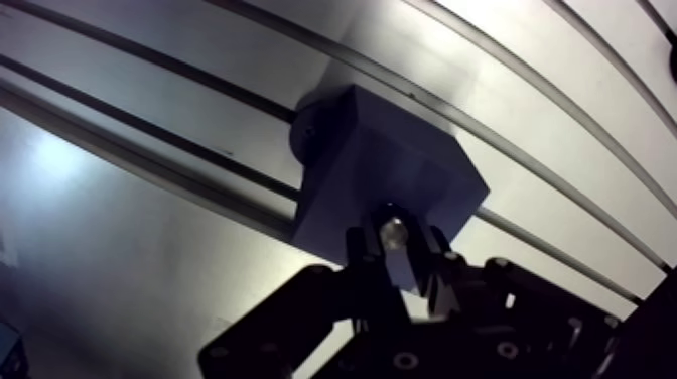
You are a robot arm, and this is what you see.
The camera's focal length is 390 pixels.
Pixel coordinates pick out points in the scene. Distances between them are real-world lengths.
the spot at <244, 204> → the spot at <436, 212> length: 14.5 cm
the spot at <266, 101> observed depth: 23.8 cm
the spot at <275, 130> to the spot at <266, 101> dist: 2.0 cm
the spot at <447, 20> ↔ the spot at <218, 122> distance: 15.7 cm
